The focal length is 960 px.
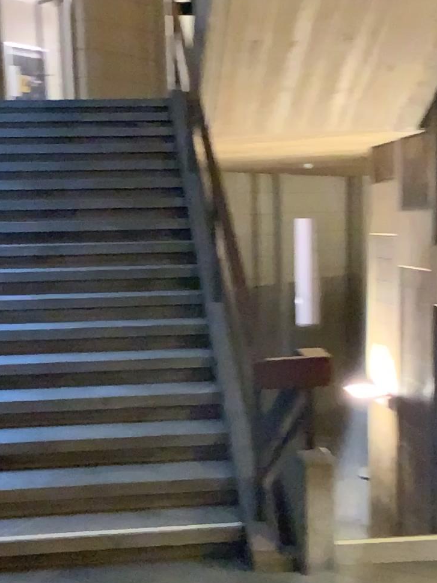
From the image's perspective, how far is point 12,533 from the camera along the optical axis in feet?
14.1

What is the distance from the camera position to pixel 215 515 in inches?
177

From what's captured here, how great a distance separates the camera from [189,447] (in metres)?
4.91

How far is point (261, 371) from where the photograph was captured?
13.6ft

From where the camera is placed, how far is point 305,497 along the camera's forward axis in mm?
4109

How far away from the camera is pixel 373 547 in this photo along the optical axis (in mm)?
4379

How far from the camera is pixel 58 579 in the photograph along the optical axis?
407cm
